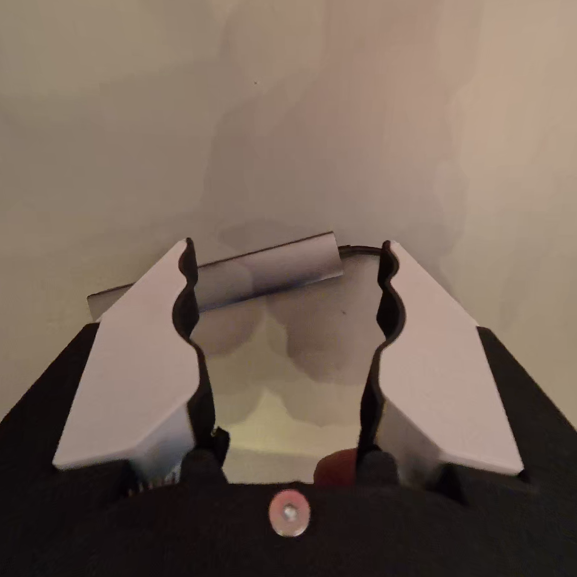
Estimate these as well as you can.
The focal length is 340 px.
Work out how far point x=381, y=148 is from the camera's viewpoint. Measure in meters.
0.157
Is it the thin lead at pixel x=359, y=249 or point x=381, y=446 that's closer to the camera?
point x=381, y=446
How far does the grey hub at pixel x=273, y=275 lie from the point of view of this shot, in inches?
6.5
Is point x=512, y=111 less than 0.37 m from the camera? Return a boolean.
True
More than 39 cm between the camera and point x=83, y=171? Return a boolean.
False
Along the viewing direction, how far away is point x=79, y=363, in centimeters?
7.8
